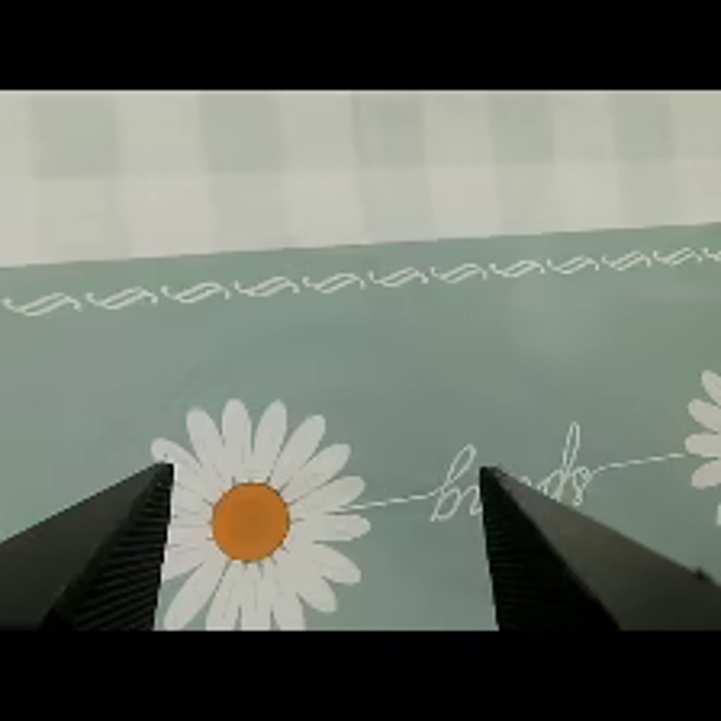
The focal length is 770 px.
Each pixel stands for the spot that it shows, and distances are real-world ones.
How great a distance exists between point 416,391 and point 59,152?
20.8cm

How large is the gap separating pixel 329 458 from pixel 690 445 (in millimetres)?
214

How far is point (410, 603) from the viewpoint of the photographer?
392 mm

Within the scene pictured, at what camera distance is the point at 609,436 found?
430 mm

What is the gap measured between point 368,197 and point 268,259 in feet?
0.21

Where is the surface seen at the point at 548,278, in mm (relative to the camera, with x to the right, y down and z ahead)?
(117, -52, 425)

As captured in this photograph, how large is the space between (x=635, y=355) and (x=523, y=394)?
7.5 centimetres

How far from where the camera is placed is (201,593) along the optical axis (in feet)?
1.19

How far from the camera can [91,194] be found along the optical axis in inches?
14.30

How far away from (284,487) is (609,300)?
211 mm

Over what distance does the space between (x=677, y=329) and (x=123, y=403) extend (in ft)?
1.02

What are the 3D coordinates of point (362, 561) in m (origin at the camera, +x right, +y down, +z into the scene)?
(0.013, 0.095, 0.387)

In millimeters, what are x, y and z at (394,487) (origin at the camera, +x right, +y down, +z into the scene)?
(30, 58, 394)

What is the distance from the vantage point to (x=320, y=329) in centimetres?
38.9

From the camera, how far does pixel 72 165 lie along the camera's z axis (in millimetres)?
362

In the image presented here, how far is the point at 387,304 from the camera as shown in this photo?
1.309 feet

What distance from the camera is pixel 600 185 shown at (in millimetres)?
437

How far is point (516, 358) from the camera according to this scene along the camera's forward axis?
0.42 m
